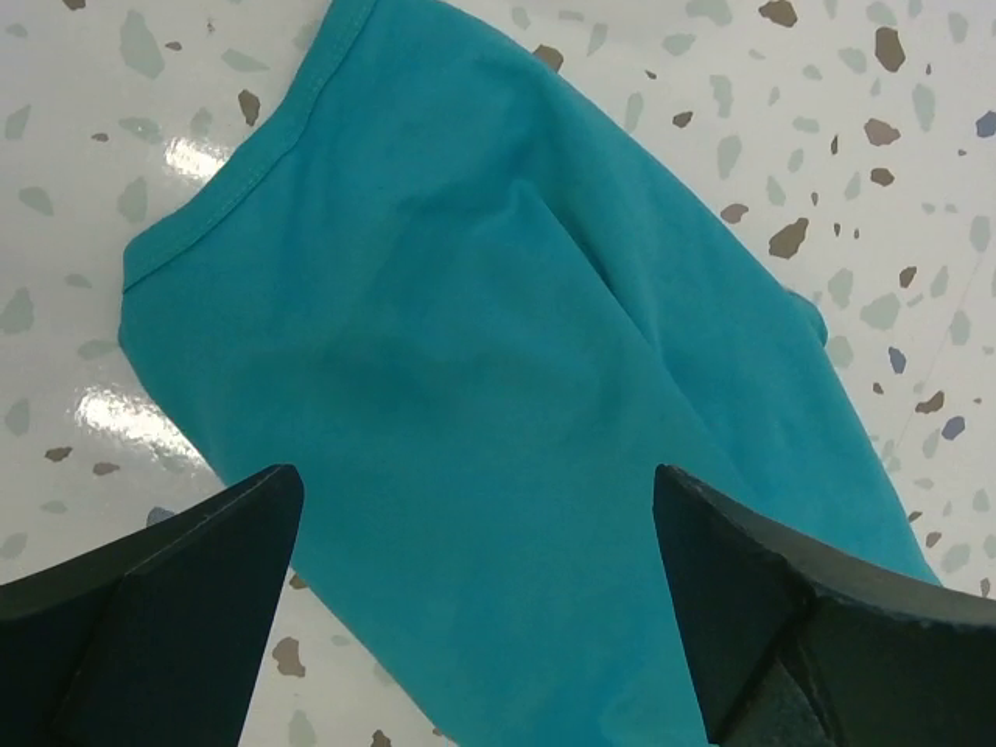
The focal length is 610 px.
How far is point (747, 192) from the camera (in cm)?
27.7
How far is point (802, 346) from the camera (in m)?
0.277
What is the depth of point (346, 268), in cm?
23.1
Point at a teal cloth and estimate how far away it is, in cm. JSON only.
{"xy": [441, 296], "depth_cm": 24.0}
